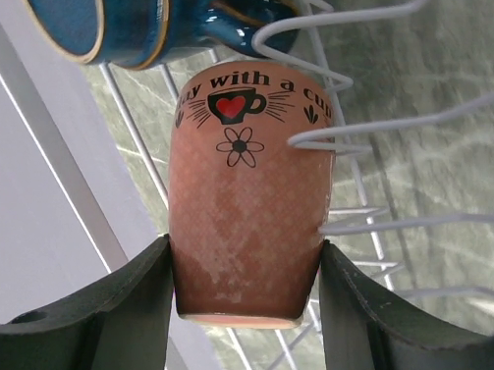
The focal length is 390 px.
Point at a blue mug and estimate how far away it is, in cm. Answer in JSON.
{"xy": [111, 7], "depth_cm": 11.5}
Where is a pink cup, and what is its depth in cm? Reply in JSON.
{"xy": [248, 233], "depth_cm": 12.0}
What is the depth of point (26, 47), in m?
0.297
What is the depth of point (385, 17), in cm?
16.5
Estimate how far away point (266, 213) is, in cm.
12.2
